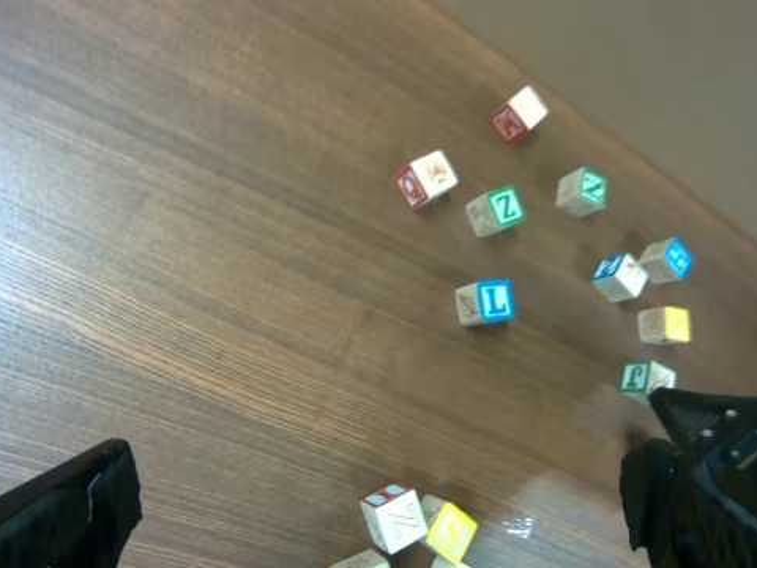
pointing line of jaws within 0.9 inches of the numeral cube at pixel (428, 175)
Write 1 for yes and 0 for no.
0
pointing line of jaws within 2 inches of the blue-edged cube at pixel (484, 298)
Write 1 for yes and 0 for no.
0
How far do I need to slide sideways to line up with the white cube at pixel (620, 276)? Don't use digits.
right eight inches
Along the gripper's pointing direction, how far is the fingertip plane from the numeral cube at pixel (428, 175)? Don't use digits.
twelve inches
